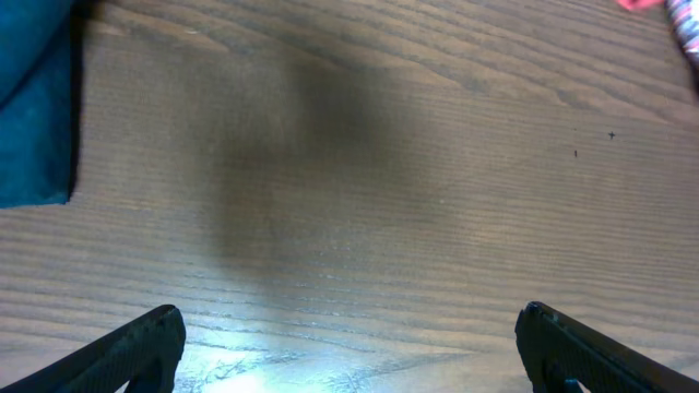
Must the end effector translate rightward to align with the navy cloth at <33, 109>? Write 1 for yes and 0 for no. 0
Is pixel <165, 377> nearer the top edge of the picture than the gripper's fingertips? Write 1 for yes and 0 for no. 0
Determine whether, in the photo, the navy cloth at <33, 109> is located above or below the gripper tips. above
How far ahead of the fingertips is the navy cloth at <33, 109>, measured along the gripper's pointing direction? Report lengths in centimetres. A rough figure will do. 10
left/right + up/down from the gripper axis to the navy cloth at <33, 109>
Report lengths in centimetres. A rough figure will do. left 15, up 4
